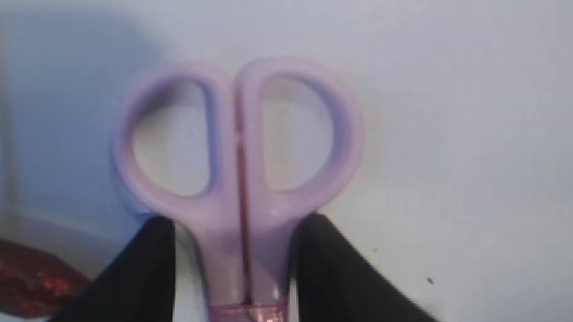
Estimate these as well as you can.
the pink scissors seen at <237, 163> from gripper fingertips ... 2.4 centimeters.
